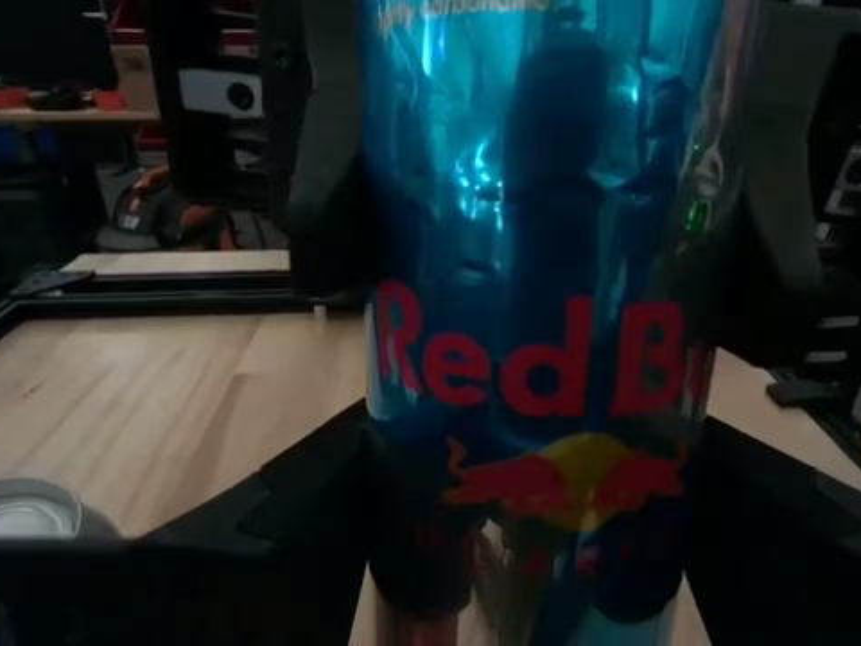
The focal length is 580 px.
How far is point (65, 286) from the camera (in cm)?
64.3
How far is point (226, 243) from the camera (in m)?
2.354
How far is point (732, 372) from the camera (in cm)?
51.7
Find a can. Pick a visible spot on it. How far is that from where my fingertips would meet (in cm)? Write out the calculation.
Where the fingertips would meet: at (520, 430), depth: about 11.0 cm
Can: at (553, 104), depth: about 6.4 cm
Ahead = object depth - fingertip depth = 6.4 - 11.0 = -4.6 cm
Right of the fingertips: about 0.0 cm
Down from the fingertips: about -4.4 cm
Total distance = sqrt(ahead^2 + right^2 + down^2) = sqrt((-4.6)^2 + 0.0^2 + (-4.4)^2) = 6.4 cm
